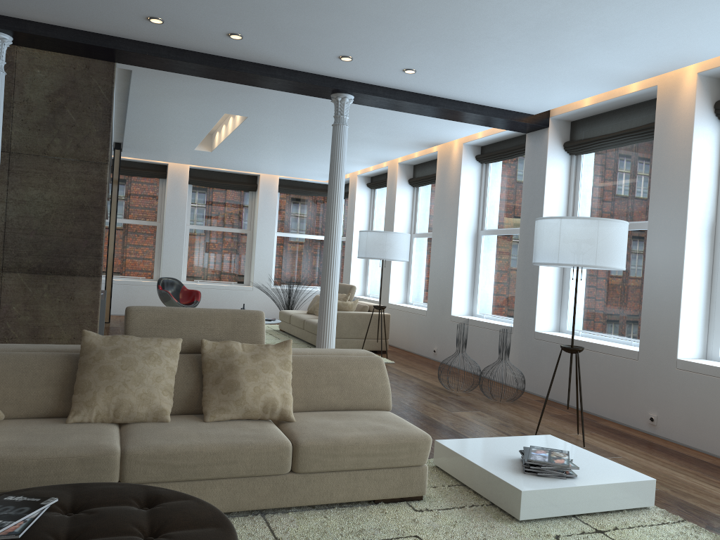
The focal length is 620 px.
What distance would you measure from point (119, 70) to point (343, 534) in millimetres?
5273

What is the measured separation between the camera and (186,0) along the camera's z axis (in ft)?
14.1

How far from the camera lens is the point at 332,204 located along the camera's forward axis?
237 inches

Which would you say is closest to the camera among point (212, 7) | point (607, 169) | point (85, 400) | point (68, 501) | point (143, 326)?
point (68, 501)

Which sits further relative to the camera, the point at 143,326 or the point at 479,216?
the point at 479,216

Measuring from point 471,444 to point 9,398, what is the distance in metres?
2.60

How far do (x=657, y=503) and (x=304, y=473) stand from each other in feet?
6.86

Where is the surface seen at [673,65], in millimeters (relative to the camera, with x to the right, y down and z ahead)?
(2469, -1610, 4914)

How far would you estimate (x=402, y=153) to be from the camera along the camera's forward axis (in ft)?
31.0

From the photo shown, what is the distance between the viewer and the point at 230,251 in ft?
42.7

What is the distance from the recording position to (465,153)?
27.7 ft

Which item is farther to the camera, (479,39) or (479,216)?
(479,216)

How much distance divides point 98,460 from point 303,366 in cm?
130

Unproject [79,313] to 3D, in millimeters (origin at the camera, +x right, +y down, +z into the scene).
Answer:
(-2466, 386, 5474)

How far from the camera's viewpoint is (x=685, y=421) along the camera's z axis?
4.96 metres

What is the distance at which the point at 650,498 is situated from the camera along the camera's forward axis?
3440 mm

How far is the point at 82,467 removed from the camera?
269 cm

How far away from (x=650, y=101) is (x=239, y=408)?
482cm

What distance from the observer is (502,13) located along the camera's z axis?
13.7 feet

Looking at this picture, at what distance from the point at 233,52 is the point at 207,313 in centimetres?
272

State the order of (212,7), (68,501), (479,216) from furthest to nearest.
(479,216) → (212,7) → (68,501)

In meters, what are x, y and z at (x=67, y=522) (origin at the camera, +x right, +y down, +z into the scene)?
(-0.96, 0.83, 2.04)

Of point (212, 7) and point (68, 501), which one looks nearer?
point (68, 501)
